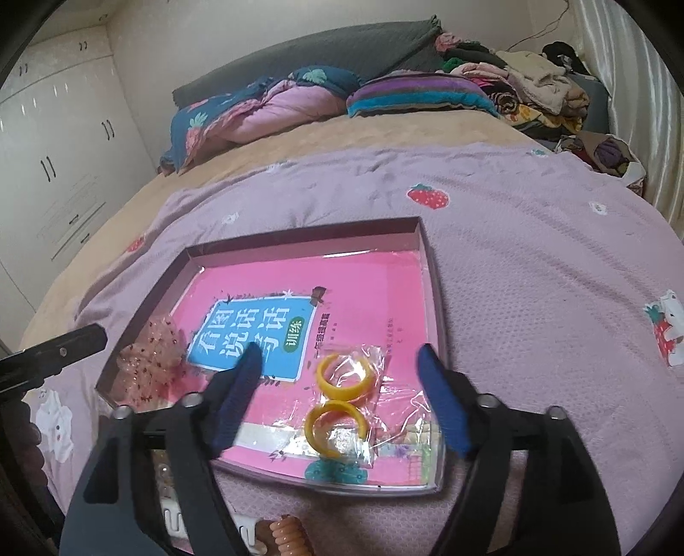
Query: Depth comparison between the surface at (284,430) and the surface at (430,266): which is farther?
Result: The surface at (430,266).
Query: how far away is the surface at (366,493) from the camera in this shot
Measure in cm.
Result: About 9.0cm.
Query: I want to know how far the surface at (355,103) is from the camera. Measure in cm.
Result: About 90.6cm.
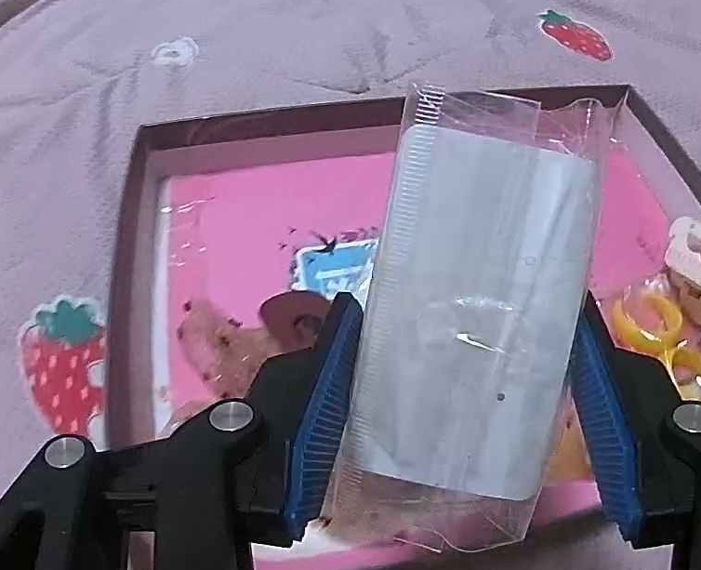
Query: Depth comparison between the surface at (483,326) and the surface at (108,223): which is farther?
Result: The surface at (108,223).
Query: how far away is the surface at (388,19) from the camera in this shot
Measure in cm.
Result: About 40.3cm.
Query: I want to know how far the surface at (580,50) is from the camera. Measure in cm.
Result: About 39.2cm.
